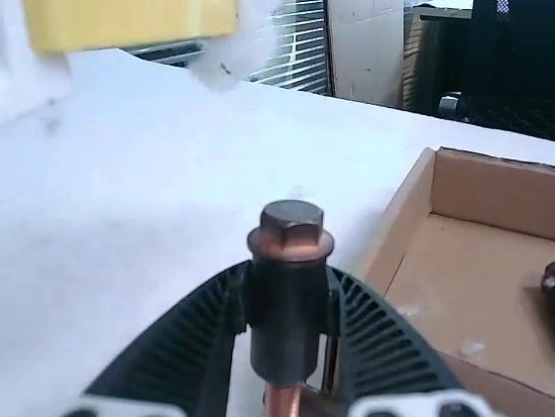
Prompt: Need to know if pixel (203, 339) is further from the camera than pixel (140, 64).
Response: No.

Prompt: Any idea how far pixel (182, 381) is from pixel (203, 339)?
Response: Approximately 1 centimeter.

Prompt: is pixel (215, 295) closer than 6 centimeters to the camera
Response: No.

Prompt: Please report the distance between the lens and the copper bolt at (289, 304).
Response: Approximately 11 centimeters.

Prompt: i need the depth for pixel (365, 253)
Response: Approximately 17 centimeters.

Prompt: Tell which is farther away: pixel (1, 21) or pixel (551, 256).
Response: Pixel (551, 256).

